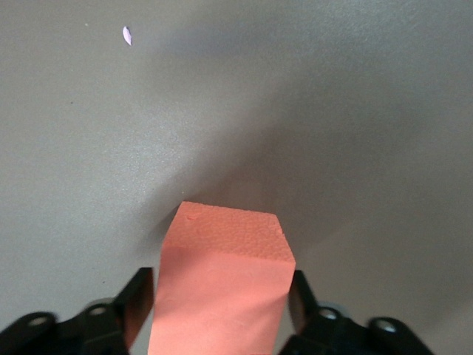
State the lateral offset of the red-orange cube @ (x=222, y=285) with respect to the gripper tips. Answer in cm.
Right by 0.3 centimetres.
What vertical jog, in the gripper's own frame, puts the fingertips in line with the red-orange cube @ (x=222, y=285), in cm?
Up by 1.8 centimetres.
